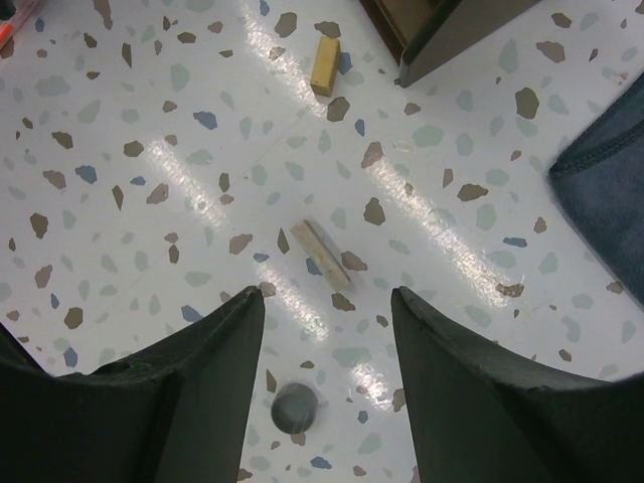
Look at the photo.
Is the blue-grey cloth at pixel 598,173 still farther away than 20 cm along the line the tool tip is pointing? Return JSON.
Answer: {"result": false}
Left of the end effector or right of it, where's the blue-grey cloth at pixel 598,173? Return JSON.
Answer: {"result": "right"}
